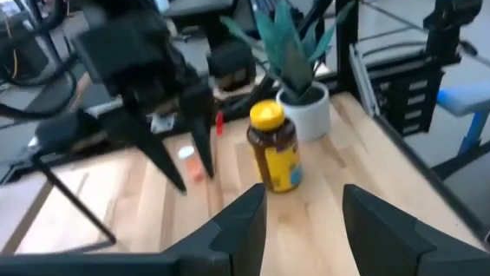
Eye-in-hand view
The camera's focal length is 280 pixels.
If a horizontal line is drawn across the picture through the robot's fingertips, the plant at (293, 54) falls above it.
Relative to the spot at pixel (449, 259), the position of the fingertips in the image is higher.
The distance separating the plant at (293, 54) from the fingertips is 36.9 cm.
